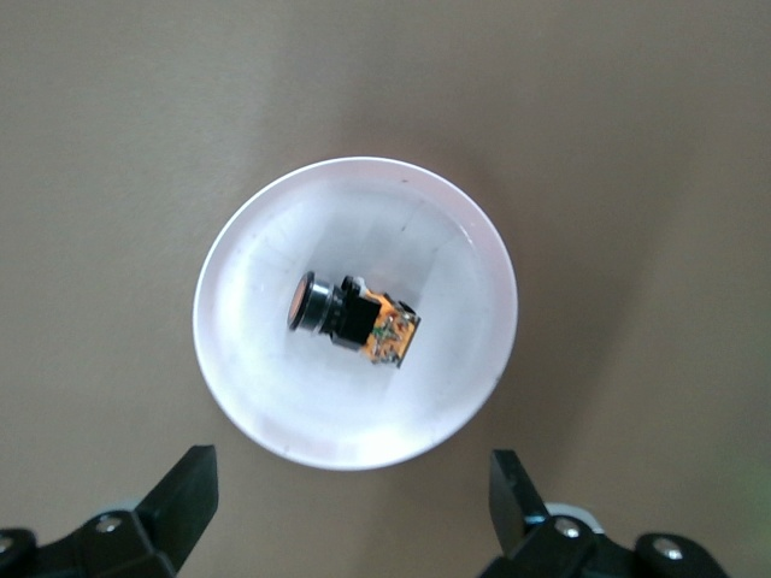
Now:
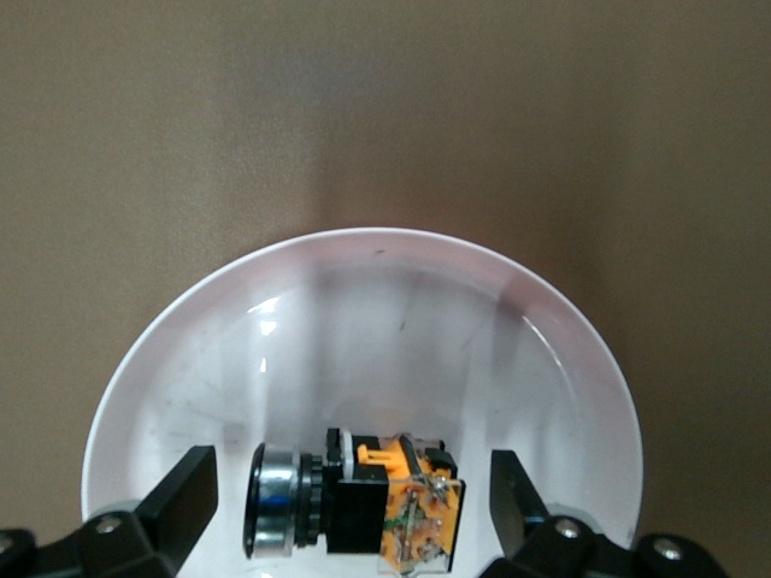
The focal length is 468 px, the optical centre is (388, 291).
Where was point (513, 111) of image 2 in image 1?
[496, 125]
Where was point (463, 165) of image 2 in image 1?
[461, 146]
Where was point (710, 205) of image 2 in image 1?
[584, 210]
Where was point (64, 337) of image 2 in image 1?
[198, 178]
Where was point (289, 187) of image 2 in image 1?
[362, 129]
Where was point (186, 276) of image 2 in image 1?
[285, 163]
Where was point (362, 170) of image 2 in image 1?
[405, 132]
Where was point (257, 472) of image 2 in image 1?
[309, 282]
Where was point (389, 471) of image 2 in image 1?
[380, 304]
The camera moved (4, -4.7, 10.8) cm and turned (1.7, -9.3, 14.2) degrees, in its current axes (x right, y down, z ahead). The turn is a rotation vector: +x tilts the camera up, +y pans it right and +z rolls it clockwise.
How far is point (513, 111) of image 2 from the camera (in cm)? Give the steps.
Match in image 1: (496, 125)
Lens distortion: small
Without the rotation = (496, 125) rotated by (-1.7, 9.3, -14.2) degrees = (532, 102)
Parallax in x = 532 - 513 = 19 px
Pixels from centre = 532 - 388 = 144 px
Depth = (focal length × move right - pixels from centre × move ahead) / parallax = (468 × 4 - 144 × 10.8) / 19 = (1872 - 1555.2) / 19 = 316.8 / 19 = 16.7 cm
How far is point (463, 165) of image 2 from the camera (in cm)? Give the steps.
Match in image 1: (461, 146)
Lens distortion: small
Without the rotation = (461, 146) rotated by (-1.7, 9.3, -14.2) degrees = (502, 133)
Parallax in x = 502 - 463 = 39 px
Pixels from centre = 502 - 388 = 114 px
Depth = (focal length × move right - pixels from centre × move ahead) / parallax = (468 × 4 - 114 × 10.8) / 39 = (1872 - 1231.2) / 39 = 640.8 / 39 = 16.4 cm
